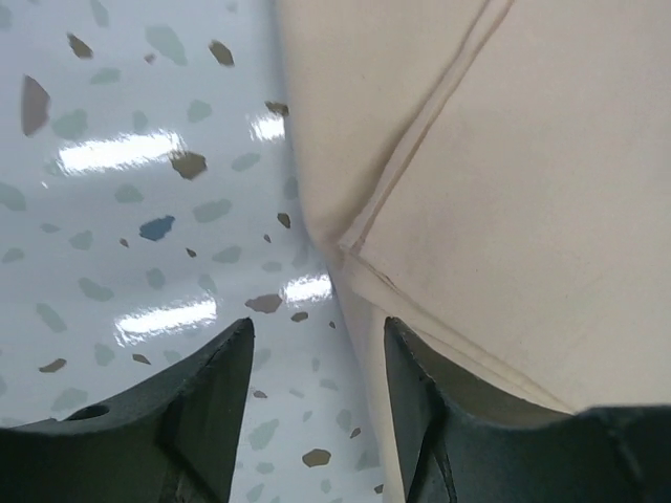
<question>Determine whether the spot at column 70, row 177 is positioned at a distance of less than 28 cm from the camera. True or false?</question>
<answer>True.</answer>
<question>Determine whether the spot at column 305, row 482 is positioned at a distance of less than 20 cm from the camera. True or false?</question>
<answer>False.</answer>
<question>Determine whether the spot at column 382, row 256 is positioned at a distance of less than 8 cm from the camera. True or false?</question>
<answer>False.</answer>
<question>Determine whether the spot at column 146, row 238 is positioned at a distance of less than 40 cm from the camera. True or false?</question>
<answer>True.</answer>
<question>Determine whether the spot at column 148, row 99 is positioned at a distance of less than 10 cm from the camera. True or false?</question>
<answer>False.</answer>
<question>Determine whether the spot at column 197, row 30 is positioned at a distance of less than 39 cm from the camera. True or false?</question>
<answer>True.</answer>
